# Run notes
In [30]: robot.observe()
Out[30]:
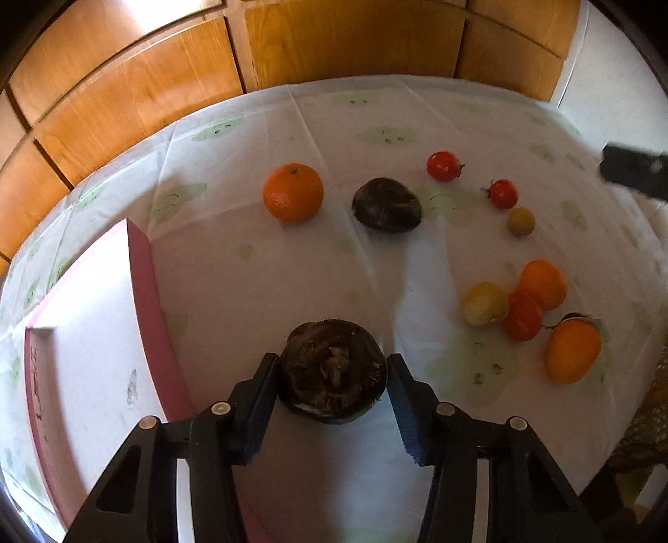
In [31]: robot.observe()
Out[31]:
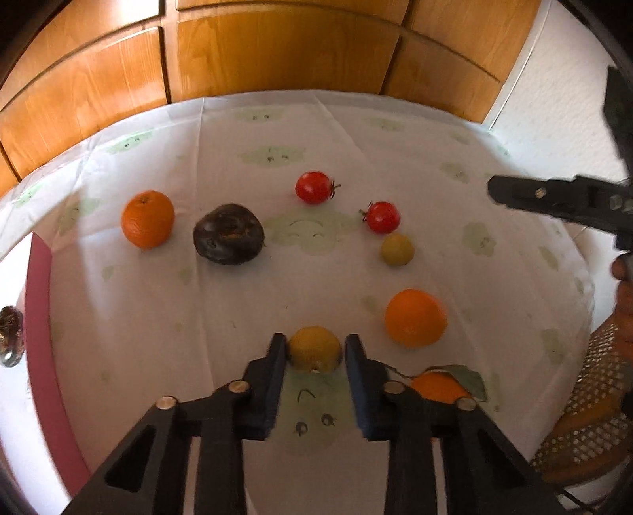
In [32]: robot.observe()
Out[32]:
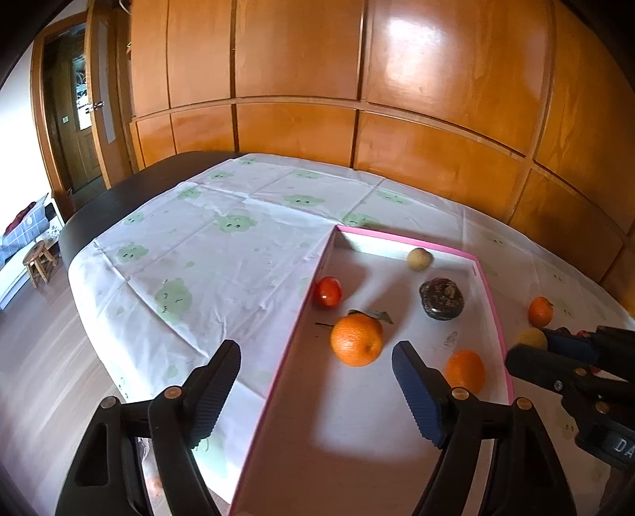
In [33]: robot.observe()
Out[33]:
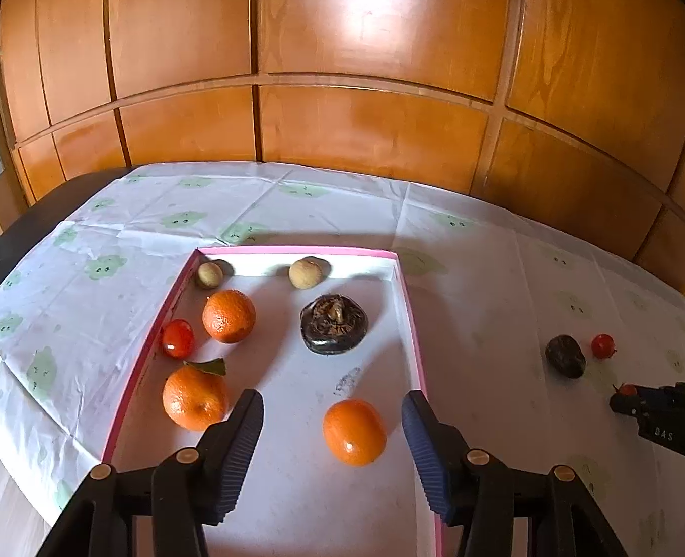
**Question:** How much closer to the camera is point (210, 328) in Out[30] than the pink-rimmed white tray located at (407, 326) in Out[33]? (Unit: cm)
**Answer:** 7.8

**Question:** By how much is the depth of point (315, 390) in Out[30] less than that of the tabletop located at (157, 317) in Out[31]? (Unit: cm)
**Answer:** 2.6

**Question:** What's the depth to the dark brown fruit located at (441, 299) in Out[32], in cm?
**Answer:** 21.2

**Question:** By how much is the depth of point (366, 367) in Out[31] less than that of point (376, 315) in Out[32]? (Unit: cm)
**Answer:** 13.4

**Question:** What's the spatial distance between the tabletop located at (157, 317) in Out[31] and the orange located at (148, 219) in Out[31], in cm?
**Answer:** 6.1

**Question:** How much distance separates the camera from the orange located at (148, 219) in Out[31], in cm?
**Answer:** 12.2

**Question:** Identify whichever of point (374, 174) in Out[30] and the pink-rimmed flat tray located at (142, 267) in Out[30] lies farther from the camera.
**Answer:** point (374, 174) in Out[30]

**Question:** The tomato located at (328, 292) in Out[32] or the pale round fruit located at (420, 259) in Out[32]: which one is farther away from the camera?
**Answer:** pale round fruit

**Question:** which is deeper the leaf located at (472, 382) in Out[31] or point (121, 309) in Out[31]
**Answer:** point (121, 309) in Out[31]

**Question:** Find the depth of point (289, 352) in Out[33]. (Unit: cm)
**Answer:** 21.8

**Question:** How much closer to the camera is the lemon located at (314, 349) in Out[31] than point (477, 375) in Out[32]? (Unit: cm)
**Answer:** 4.5

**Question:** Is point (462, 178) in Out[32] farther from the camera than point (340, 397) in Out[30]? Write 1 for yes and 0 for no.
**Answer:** 1

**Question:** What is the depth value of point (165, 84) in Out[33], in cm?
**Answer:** 44.8

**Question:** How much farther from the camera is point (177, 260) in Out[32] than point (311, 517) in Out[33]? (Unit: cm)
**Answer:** 14.3

